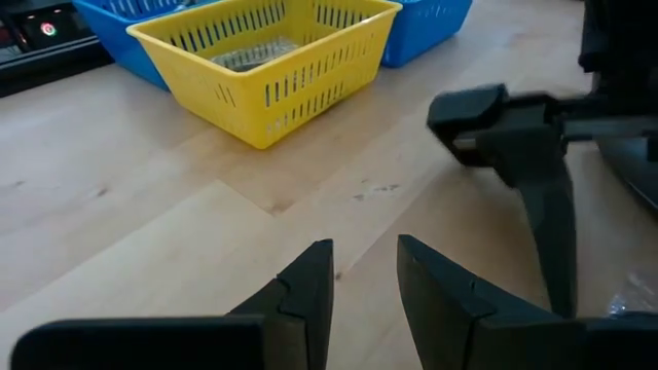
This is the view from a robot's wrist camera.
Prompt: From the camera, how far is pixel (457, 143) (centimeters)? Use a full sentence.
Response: The camera is separated from pixel (457, 143) by 17.0 centimetres.

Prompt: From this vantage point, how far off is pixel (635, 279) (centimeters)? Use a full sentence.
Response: The distance between the lens and pixel (635, 279) is 14.8 centimetres.

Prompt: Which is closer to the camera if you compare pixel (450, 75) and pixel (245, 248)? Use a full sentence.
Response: Depth-wise, of pixel (450, 75) and pixel (245, 248), the nearer is pixel (245, 248).

